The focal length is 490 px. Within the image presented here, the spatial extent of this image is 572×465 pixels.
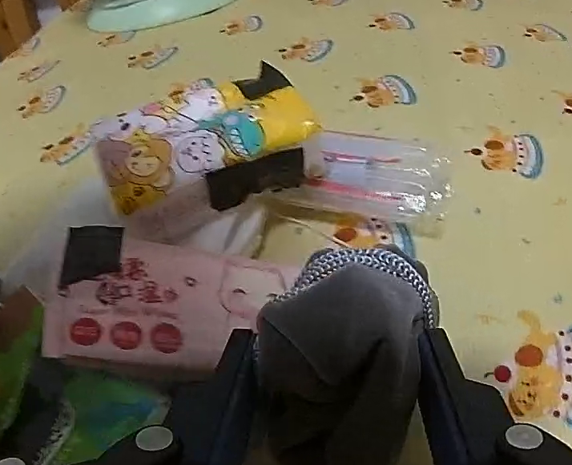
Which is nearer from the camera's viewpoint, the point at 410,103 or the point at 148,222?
the point at 148,222

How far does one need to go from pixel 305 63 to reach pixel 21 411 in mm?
256

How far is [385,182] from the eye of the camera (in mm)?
170

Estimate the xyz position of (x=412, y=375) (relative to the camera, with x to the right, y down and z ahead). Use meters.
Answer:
(0.026, 0.030, 0.098)

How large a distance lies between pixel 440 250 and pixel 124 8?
0.377 m

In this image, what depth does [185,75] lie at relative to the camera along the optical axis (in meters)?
0.311

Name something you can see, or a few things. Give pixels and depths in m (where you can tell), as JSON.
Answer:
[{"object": "pink pack", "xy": [172, 318], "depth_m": 0.127}, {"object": "rolled grey sock", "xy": [340, 358], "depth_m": 0.095}, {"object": "yellow cake-print tablecloth", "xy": [501, 70], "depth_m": 0.272}, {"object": "clear plastic packet", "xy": [388, 174]}, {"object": "cartoon-printed tissue pack", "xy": [196, 150], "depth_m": 0.149}]

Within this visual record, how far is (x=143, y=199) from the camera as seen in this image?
0.465 ft

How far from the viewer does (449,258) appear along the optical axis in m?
0.170

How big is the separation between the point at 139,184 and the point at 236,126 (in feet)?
0.119

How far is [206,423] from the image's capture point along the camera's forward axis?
0.276 ft

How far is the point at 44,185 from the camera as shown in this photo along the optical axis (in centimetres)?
23.7

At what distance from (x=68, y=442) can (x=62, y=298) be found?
39 millimetres

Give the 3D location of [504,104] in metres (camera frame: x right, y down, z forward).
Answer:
(0.117, -0.069, 0.243)

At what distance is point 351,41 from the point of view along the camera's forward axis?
320 millimetres

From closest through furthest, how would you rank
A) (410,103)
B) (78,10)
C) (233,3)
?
(410,103)
(233,3)
(78,10)

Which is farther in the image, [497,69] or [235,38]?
[235,38]

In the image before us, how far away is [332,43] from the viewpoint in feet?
1.052
